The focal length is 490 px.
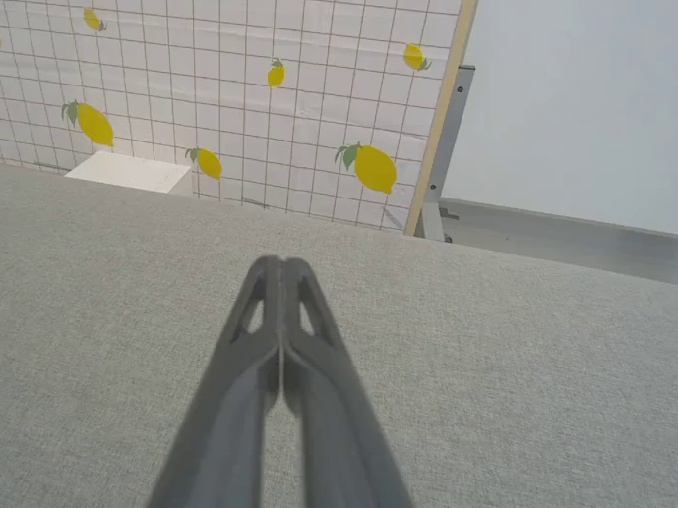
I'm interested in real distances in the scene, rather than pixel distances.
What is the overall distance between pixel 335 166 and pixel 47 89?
612 mm

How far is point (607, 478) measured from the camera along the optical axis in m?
0.270

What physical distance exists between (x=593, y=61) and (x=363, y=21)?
0.446 meters

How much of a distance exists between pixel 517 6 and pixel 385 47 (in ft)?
0.912

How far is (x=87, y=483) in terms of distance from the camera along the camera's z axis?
21.4 centimetres

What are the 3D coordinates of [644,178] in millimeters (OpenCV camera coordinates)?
(601, -153, 1045)

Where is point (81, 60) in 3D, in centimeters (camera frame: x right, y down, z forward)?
(-49.5, -37.6, 85.5)

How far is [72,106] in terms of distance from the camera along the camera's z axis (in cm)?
91.4

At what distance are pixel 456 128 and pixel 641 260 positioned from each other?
0.512m

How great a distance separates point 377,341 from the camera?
32.1 cm

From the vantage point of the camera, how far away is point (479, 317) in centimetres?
35.8

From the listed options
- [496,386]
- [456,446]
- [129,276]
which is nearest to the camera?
[456,446]

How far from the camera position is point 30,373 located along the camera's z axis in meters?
0.254

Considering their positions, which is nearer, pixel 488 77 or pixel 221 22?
pixel 221 22

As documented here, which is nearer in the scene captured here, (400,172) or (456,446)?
(456,446)

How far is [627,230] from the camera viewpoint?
3.650 feet

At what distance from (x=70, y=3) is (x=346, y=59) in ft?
1.703

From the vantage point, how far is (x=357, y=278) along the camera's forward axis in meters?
0.373

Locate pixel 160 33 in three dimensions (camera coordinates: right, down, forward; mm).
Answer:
(-317, -398, 816)

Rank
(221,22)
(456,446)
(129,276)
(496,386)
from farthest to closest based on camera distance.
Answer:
1. (221,22)
2. (129,276)
3. (496,386)
4. (456,446)

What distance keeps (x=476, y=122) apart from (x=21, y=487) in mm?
987

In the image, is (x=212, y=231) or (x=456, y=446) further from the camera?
(x=212, y=231)

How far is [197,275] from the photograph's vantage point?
34.6cm
